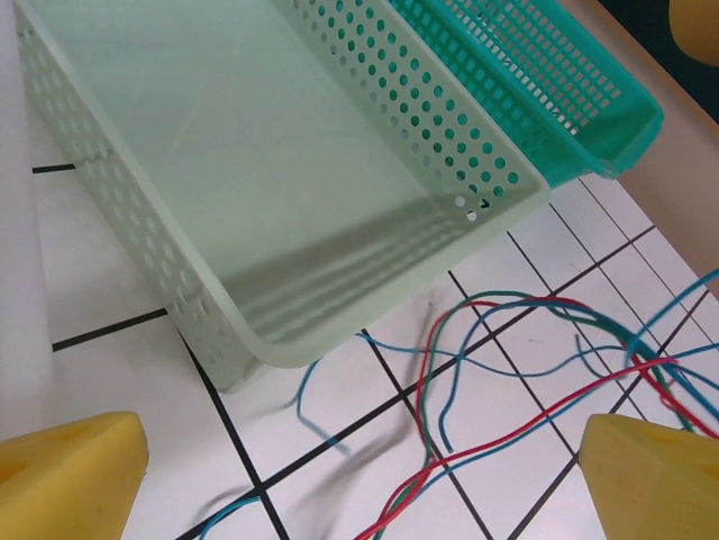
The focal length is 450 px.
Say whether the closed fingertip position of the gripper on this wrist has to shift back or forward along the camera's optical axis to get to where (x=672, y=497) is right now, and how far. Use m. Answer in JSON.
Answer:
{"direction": "back", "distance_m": 0.025}

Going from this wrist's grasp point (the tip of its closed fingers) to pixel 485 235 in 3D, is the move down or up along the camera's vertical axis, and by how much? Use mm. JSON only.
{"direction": "up", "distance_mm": 55}

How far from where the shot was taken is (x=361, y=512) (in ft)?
0.731

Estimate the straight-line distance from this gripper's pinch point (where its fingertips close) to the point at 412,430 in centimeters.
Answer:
17.9

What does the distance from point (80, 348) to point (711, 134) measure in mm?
705

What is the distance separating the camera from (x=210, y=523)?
0.623ft

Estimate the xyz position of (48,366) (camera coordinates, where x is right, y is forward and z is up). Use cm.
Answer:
(-13.5, 19.3, -4.1)

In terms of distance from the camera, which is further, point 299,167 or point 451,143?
point 451,143

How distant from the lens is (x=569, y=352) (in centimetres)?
36.2

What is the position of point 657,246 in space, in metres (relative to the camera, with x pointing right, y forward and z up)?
(0.372, 0.545, 0.032)

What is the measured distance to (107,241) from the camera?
234mm

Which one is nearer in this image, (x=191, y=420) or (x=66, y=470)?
(x=66, y=470)

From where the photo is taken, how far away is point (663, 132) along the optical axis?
1.933 feet

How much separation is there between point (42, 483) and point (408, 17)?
390 millimetres

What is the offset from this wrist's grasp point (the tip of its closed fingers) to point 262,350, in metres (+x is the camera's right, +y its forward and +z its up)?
(-0.034, 0.060, 0.007)

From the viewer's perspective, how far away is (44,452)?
73mm

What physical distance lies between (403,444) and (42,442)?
8.08 inches

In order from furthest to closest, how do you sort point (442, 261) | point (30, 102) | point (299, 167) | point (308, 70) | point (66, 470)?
1. point (308, 70)
2. point (299, 167)
3. point (30, 102)
4. point (442, 261)
5. point (66, 470)

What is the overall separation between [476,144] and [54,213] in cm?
27.6

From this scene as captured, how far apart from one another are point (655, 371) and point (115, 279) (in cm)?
44.6

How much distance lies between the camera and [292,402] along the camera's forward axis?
23.6 centimetres

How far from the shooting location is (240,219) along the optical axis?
0.277 metres

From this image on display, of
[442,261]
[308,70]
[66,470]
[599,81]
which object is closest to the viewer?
[66,470]

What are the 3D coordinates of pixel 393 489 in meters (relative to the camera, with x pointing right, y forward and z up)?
(0.019, 0.236, -0.116)

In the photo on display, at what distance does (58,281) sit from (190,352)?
0.231ft

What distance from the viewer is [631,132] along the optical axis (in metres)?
0.421
